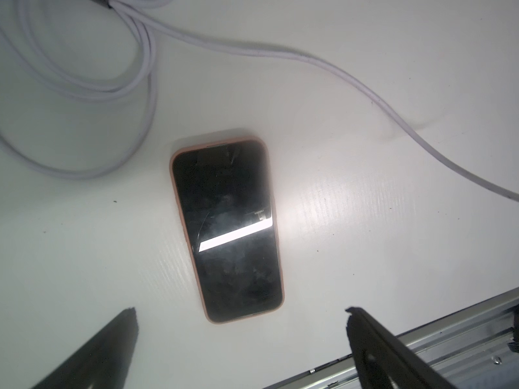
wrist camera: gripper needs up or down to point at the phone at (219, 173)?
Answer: up
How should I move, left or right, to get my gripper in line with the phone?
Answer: left
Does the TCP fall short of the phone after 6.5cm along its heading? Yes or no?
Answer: yes
